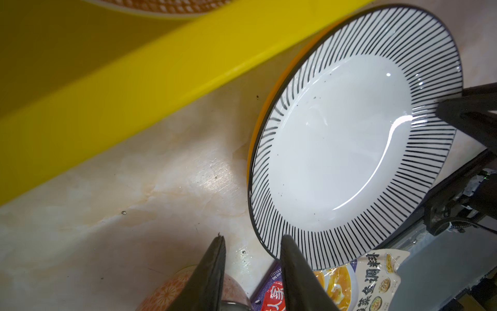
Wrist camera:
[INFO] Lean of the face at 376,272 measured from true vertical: 74 degrees
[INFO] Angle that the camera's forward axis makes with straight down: 28 degrees
